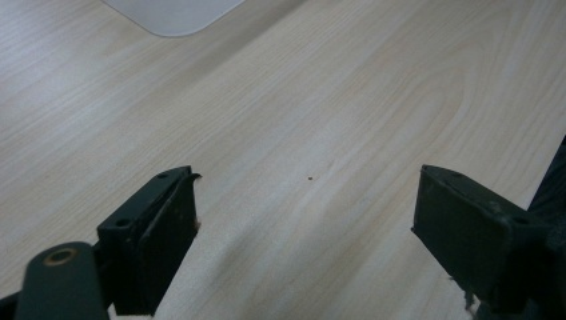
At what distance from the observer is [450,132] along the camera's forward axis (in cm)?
14.9

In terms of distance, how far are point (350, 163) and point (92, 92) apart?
0.152 meters

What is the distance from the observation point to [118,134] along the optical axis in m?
0.153

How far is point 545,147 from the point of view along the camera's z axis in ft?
0.467

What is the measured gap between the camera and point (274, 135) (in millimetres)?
150

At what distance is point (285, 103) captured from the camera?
161mm

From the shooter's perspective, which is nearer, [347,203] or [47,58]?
[347,203]

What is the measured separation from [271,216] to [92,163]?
9.4cm

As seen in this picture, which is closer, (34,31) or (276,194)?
(276,194)

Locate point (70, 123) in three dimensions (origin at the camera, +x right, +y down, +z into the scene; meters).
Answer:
(-0.116, -0.020, 0.156)

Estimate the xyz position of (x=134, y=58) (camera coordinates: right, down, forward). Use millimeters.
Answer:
(-94, -65, 183)

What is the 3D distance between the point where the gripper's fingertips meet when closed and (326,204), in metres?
0.024

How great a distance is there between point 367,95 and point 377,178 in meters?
0.052

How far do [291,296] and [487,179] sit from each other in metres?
0.106

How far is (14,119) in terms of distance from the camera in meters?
0.158

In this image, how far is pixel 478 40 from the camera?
184mm

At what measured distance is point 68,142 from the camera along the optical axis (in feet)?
0.493

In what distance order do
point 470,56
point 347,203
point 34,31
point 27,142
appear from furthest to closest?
point 34,31
point 470,56
point 27,142
point 347,203

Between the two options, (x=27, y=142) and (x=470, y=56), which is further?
(x=470, y=56)

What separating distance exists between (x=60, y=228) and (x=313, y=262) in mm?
112

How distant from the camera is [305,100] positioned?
6.36 inches

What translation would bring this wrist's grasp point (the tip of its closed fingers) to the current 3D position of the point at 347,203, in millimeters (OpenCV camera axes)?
(19, 13, 18)

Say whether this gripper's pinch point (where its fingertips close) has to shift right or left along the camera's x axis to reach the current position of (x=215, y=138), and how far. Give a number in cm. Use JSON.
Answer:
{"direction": "left", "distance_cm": 4.5}

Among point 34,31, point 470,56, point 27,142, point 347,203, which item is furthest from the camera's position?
point 34,31

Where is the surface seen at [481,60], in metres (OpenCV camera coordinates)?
(0.122, -0.060, 0.175)

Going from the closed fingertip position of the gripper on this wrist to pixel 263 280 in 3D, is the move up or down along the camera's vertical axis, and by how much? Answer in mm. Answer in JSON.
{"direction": "down", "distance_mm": 42}

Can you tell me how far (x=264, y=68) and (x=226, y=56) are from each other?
0.090ft
